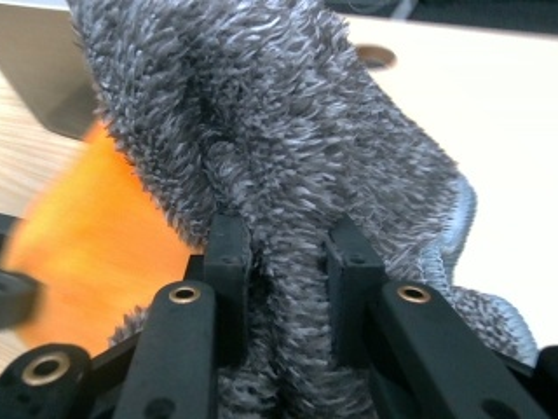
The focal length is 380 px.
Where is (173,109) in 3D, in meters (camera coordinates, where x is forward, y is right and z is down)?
(0.086, -0.024, -0.023)

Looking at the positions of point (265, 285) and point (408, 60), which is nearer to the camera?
point (265, 285)

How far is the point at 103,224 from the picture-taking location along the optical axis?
0.113 metres

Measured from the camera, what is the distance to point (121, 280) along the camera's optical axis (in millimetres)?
112

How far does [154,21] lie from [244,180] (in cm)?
4.1

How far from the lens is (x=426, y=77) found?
350 mm

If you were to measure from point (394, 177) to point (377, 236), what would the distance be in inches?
0.78

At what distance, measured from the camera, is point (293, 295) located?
8.4 cm

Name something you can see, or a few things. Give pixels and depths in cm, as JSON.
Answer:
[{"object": "grey fuzzy cloth", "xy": [286, 123], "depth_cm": 8.8}]

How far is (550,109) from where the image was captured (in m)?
0.318

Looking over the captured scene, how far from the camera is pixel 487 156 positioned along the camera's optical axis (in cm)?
28.4

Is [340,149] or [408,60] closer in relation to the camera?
[340,149]

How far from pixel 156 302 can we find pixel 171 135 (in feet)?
0.130

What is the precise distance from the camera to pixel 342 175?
0.299 feet

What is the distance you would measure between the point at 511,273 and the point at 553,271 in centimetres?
2.2

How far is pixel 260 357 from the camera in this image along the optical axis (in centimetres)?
8.5

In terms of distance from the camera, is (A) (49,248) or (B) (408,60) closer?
(A) (49,248)

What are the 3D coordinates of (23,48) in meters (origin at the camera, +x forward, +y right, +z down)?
(0.236, -0.170, -0.108)
